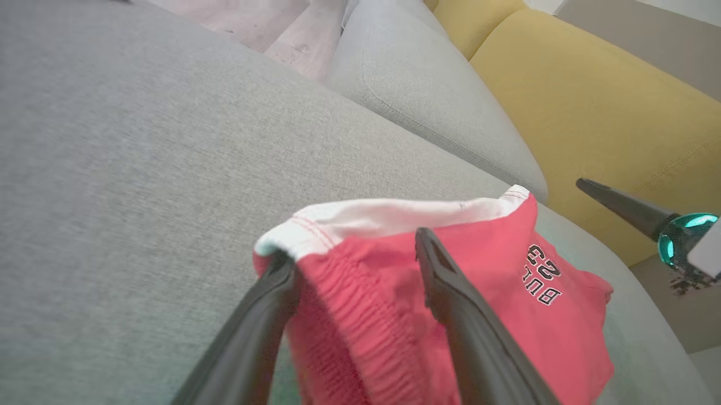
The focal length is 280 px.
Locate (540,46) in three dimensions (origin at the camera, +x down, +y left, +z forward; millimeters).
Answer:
(-605, -643, 959)

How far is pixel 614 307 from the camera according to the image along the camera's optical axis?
316 millimetres

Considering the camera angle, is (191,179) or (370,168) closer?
(191,179)

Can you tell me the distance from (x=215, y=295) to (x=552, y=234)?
0.402 m

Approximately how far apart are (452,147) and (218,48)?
429 millimetres

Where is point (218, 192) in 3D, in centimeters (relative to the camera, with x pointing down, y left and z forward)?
(-1.2, 7.9, 15.2)

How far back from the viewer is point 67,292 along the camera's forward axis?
98 millimetres

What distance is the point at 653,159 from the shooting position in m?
0.538

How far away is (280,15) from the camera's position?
55.67 inches

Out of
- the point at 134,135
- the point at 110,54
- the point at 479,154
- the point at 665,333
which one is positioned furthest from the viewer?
the point at 479,154

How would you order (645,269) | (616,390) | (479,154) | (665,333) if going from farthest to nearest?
(645,269) > (479,154) > (665,333) > (616,390)

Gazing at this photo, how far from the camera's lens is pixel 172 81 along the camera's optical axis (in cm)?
19.0

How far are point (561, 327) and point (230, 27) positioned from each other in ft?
4.539

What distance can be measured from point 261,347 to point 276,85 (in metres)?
0.256

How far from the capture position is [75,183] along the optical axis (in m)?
0.120

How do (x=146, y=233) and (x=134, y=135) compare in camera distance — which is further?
(x=134, y=135)

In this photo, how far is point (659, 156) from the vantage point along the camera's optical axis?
531 mm

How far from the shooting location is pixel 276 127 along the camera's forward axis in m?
0.212

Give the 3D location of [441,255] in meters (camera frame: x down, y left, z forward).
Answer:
(0.014, -0.026, 0.091)

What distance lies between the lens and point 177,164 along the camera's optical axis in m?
0.150

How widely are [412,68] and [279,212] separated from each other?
22.48 inches

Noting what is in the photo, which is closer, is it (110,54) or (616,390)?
(110,54)

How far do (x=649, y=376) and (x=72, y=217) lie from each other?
48.3 centimetres
